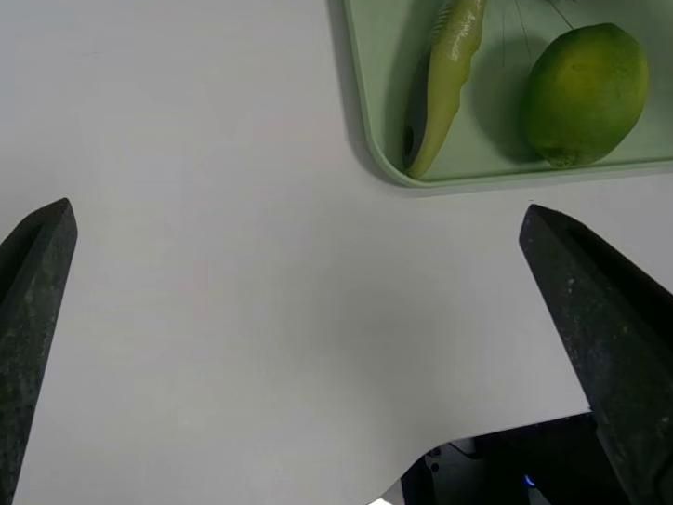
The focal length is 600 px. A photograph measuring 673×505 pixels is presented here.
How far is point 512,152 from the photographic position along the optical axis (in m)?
0.384

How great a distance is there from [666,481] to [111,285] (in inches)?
10.11

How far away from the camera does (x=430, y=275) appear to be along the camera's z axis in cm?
35.6

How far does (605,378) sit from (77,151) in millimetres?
268

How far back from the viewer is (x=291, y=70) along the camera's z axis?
1.119 feet

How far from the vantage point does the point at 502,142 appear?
38.3 cm

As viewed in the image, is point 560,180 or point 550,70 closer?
point 550,70

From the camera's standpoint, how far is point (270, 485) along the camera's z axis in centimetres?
30.9

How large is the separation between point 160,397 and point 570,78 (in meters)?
0.273

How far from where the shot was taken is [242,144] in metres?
0.325

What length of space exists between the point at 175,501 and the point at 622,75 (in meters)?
0.319

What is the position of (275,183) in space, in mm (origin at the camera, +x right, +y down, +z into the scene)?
(-34, -38, 329)

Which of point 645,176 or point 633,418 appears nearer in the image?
point 633,418

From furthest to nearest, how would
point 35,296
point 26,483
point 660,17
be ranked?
point 660,17
point 26,483
point 35,296

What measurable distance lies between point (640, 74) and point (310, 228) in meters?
0.196

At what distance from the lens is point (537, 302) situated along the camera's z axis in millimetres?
379

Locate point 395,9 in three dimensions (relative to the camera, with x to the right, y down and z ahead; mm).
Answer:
(35, -147, 368)

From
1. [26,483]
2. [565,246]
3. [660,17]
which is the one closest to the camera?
[565,246]

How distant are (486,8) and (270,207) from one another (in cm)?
19.5

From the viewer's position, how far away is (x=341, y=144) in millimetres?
346

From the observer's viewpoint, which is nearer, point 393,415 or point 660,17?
point 393,415

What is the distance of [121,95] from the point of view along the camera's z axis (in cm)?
30.5

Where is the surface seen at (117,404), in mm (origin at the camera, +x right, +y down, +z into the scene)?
(-109, 75, 286)
